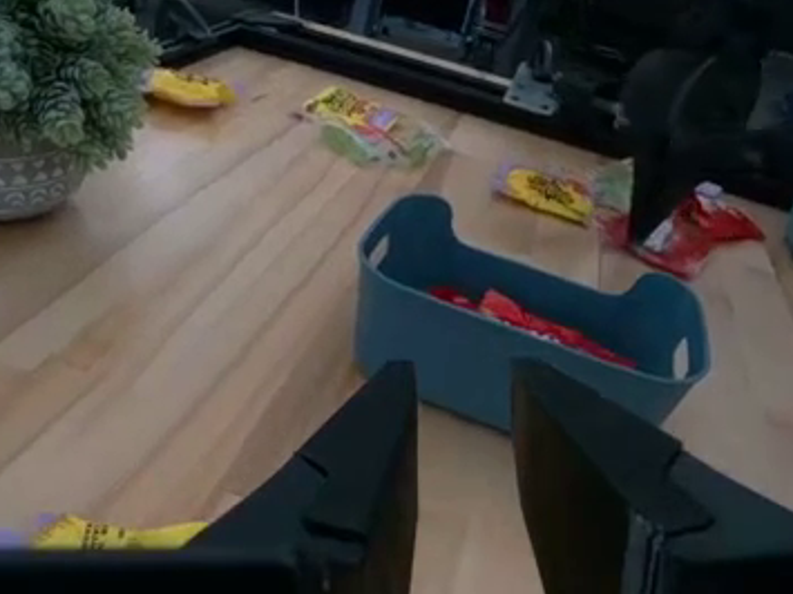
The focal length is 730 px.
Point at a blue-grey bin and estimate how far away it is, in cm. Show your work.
Position in the image: (423, 331)
Endpoints: (361, 277), (687, 387)
Size in pixels = √((687 − 361)² + (387 − 277)²) = 344 px
Real size ≈ 14.0 cm
Distance = focal length × real size ÷ size in pixels = 730 × 14.0 ÷ 344 = 29.7 cm
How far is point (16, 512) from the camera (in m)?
0.235
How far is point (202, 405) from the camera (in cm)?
29.6
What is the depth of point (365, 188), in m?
0.511
